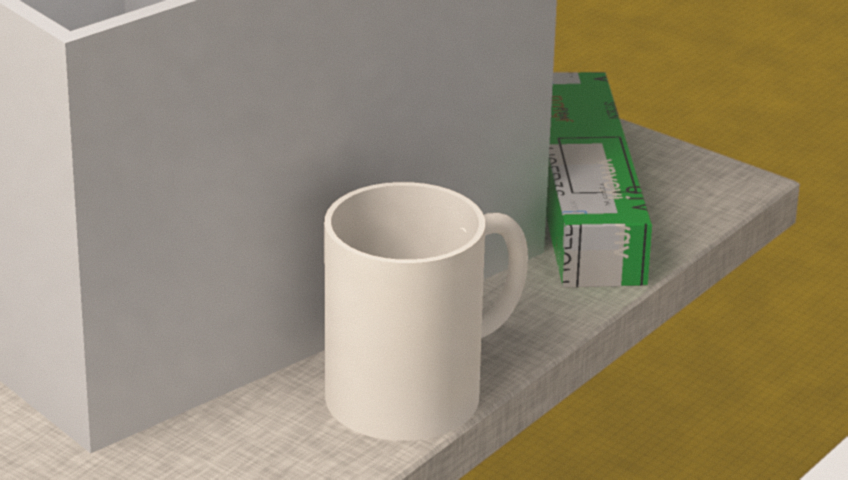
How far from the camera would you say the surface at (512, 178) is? About 131.2 centimeters from the camera.
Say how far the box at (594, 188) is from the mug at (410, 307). Estimated: 21.4 centimeters.
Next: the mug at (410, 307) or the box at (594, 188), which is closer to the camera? The mug is nearer the lens.
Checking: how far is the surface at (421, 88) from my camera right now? Depth: 123.6 centimeters.
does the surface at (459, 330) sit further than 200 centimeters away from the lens No
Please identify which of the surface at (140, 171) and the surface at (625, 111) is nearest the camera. The surface at (140, 171) is closest.
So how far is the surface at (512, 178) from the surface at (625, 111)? About 168.7 centimeters apart.
